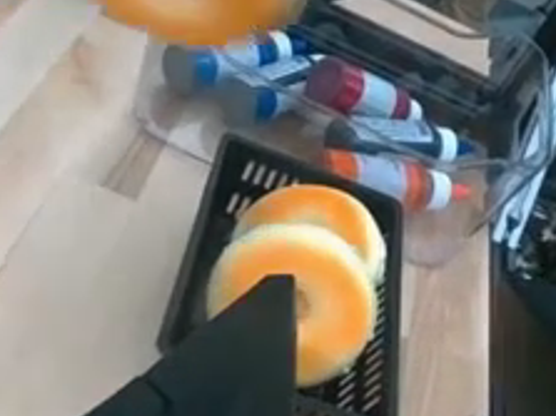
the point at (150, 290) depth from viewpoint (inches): 17
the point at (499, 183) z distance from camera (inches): 20
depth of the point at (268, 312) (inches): 4
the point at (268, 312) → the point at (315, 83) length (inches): 18
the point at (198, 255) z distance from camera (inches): 16
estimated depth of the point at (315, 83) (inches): 21
